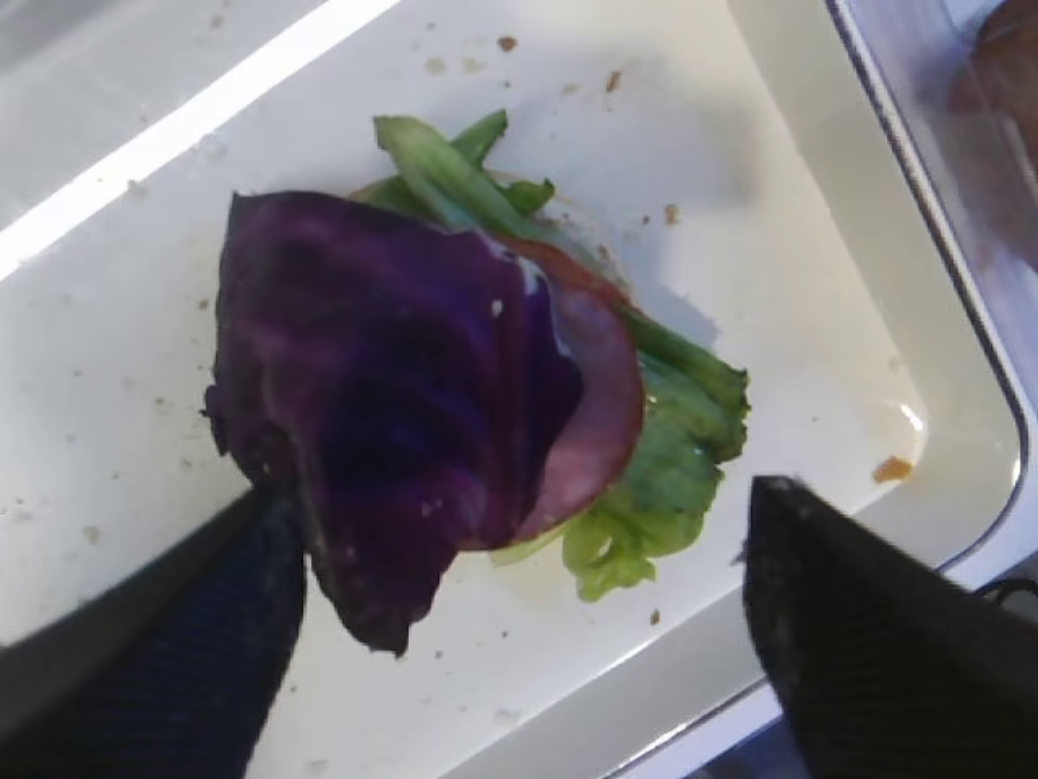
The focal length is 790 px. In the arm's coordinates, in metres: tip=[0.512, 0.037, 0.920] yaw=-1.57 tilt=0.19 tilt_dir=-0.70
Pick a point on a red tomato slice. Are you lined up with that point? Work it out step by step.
Red tomato slice: pixel (592, 414)
Going straight down, the gripper lands at: (506, 469)
Offset right in the image ≈ 0.017 m
Offset up in the image ≈ 0.009 m
Image right, in the arm's axes = (cos(yaw), sin(yaw)) = (cos(-1.57), sin(-1.57)) = (0.001, -1.000)
Image up, in the arm's axes = (-sin(yaw), cos(yaw)) = (1.000, 0.001)
Move = offset right · image right + offset up · image up = 0.017 · (0.001, -1.000) + 0.009 · (1.000, 0.001) = (0.009, -0.017) m
Target = tip + move = (0.512, 0.037) + (0.009, -0.017) = (0.521, 0.020) m
Distance to move = √(0.009² + (-0.017)²) = 0.019 m
Lined up (within 0.02 m)? 0.019 < 0.02, so yes
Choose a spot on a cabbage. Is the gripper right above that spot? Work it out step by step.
Cabbage: pixel (391, 408)
Going straight down, the gripper lands at: (506, 469)
Offset right in the image ≈ -0.021 m
Offset up in the image ≈ 0.013 m
Image right, in the arm's axes = (cos(yaw), sin(yaw)) = (cos(-1.57), sin(-1.57)) = (0.001, -1.000)
Image up, in the arm's axes = (-sin(yaw), cos(yaw)) = (1.000, 0.001)
Move = offset right · image right + offset up · image up = -0.021 · (0.001, -1.000) + 0.013 · (1.000, 0.001) = (0.013, 0.021) m
Target = tip + move = (0.512, 0.037) + (0.013, 0.021) = (0.525, 0.058) m
Distance to move = √(0.013² + 0.021²) = 0.025 m
Lined up (within 0.02 m)? 0.025 ≥ 0.02, so no
